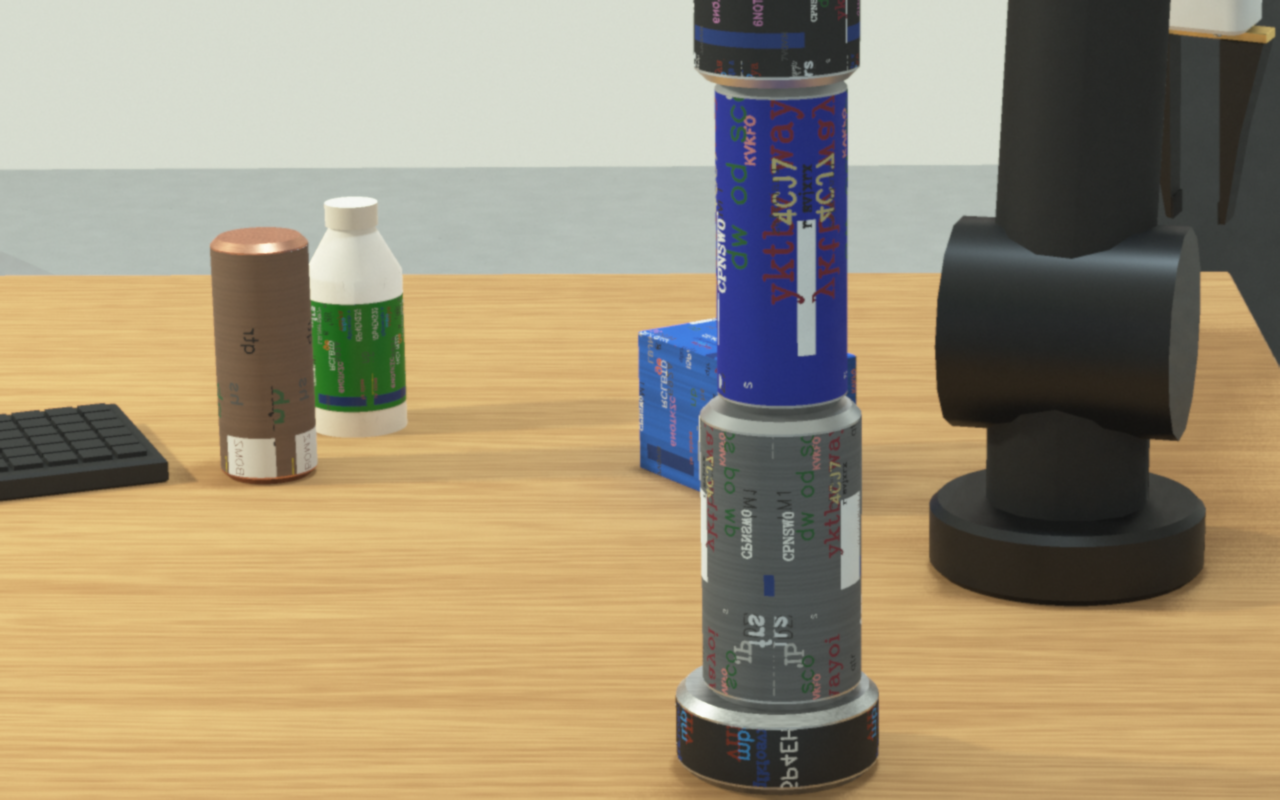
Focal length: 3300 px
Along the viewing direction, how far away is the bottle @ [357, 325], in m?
1.87 meters
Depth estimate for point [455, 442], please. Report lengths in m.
1.88 meters
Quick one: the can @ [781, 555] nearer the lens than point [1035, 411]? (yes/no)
yes
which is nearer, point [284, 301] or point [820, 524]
point [820, 524]
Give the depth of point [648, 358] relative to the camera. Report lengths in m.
1.79 meters
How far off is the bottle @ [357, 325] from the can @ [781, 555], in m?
0.60 meters
